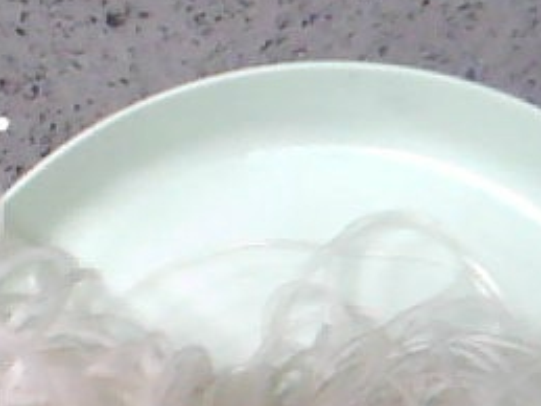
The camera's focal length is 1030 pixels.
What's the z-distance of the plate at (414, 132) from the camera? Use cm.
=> 23.7 centimetres from the camera.
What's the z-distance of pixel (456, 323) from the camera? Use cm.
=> 22.7 centimetres from the camera.
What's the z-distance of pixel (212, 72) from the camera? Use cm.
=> 25.9 centimetres from the camera.
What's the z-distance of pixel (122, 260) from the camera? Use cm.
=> 23.4 centimetres from the camera.
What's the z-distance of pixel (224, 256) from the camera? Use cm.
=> 23.5 centimetres from the camera.
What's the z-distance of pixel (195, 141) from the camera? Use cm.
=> 23.7 centimetres from the camera.
